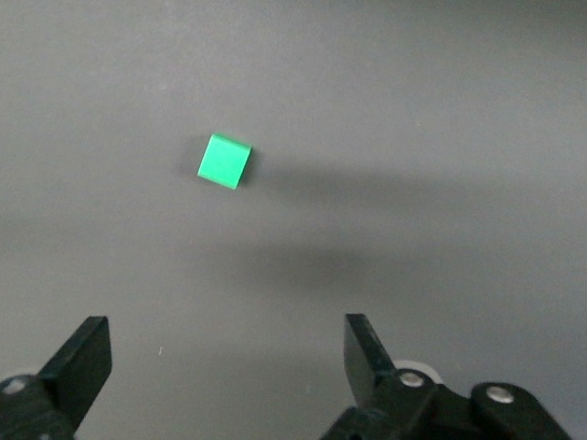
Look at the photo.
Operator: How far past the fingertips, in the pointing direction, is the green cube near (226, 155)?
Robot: 19.7 cm
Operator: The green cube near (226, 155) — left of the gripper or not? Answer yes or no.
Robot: yes
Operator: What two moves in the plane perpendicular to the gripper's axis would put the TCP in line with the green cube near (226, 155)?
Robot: left: 1.4 cm / up: 7.2 cm
